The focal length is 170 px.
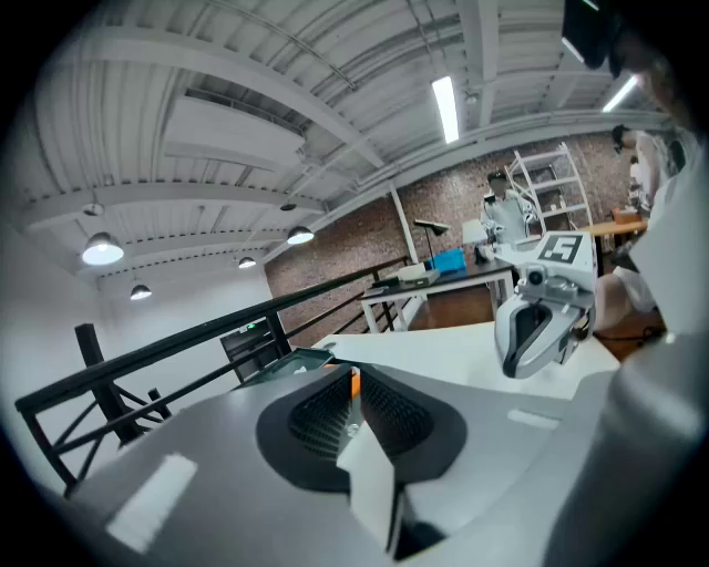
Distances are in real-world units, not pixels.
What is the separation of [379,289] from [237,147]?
1.886 metres

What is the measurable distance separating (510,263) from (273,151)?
2.274 m

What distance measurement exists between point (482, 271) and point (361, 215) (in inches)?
113.00

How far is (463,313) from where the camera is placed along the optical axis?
72.57 inches

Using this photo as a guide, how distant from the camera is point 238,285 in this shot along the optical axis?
4.164 meters

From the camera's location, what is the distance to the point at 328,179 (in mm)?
2733

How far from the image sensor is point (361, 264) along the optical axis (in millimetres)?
3557

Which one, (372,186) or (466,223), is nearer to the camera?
(466,223)

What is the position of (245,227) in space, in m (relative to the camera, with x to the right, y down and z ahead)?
(-2.442, -1.213, 3.260)

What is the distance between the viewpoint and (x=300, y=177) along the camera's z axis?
2.436 metres

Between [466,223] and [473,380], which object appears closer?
[473,380]

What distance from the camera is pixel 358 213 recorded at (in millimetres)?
3355

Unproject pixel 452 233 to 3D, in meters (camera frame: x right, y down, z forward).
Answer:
(1.631, -0.812, 2.502)

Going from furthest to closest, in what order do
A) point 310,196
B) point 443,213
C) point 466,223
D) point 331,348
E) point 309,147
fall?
1. point 310,196
2. point 443,213
3. point 309,147
4. point 466,223
5. point 331,348

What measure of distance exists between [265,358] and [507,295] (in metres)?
4.505

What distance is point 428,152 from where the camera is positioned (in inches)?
82.84

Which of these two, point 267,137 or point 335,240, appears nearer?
point 267,137

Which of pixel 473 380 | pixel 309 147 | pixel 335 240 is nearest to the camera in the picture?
pixel 473 380

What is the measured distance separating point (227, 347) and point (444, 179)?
5.898 metres

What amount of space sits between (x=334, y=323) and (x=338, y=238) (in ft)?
6.622

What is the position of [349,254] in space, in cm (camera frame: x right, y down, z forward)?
(-11.4, -61.1, 366.0)

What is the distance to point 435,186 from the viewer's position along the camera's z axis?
8.150 ft

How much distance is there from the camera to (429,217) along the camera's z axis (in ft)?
8.703
